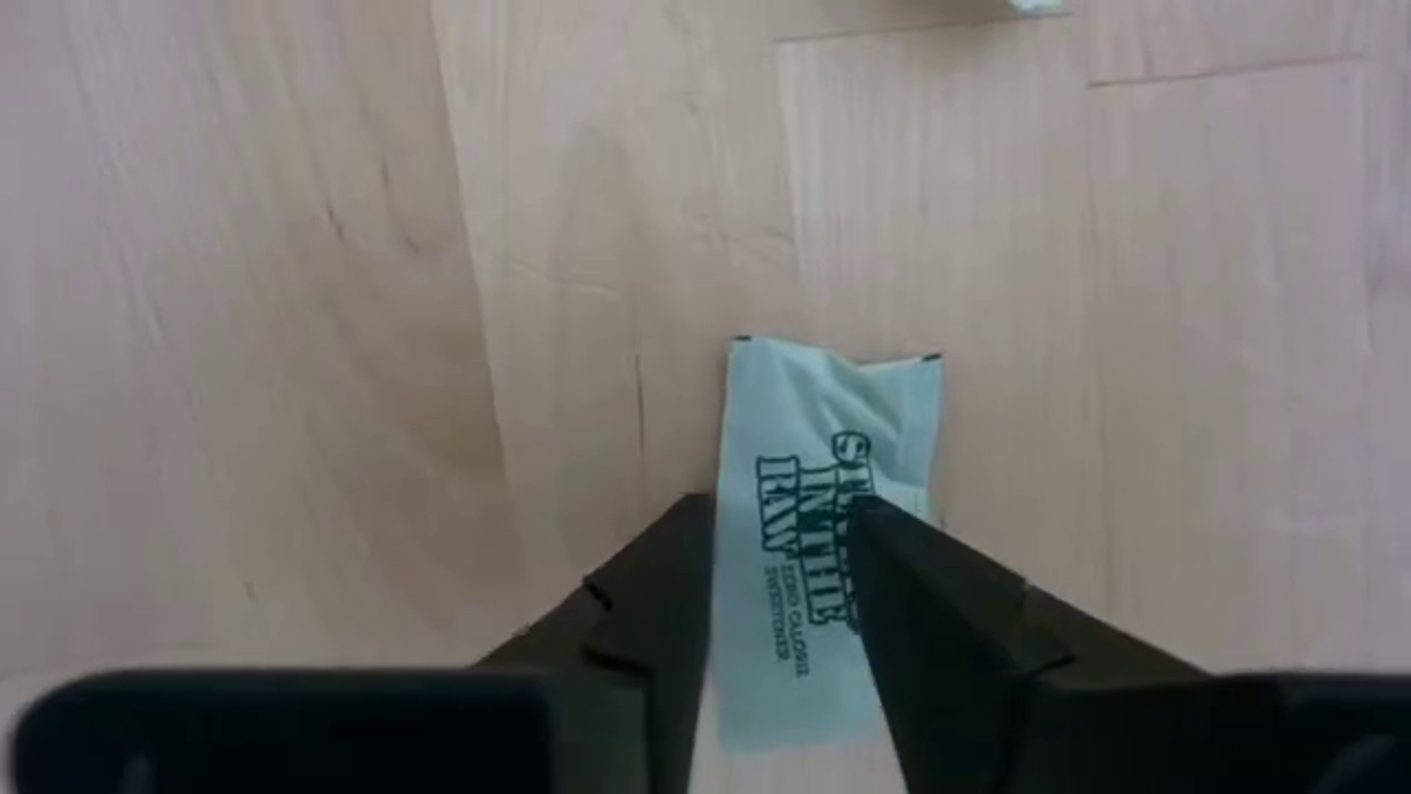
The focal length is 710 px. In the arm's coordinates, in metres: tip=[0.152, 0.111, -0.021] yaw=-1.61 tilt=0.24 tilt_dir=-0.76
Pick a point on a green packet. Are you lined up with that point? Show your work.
Green packet: pixel (830, 433)
Going straight down, the gripper lands at: (777, 522)
Error right in the image ≈ 0.004 m
Error up in the image ≈ 0.016 m
Image right, in the arm's axes = (cos(yaw), sin(yaw)) = (cos(-1.61), sin(-1.61)) = (-0.039, -0.999)
Image up, in the arm's axes = (-sin(yaw), cos(yaw)) = (0.999, -0.039)
Move = error right · image right + error up · image up = 0.004 · (-0.039, -0.999) + 0.016 · (0.999, -0.039) = (0.016, -0.005) m
Goal = tip + move = (0.152, 0.111) + (0.016, -0.005) = (0.168, 0.106) m
Length of the move = √(0.016² + (-0.005)²) = 0.017 m
Lined up (within 0.02 m)? 0.017 < 0.02, so yes
